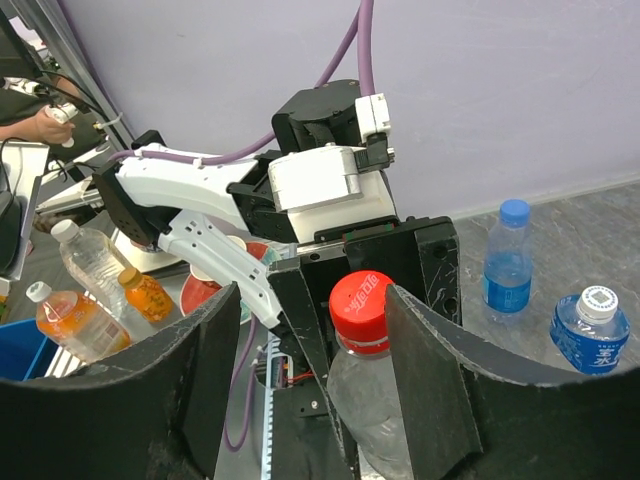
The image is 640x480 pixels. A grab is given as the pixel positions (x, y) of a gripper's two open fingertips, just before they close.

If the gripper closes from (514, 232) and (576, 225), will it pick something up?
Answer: No

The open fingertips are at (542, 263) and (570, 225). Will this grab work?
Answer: No

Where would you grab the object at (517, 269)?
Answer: [[484, 233], [544, 227]]

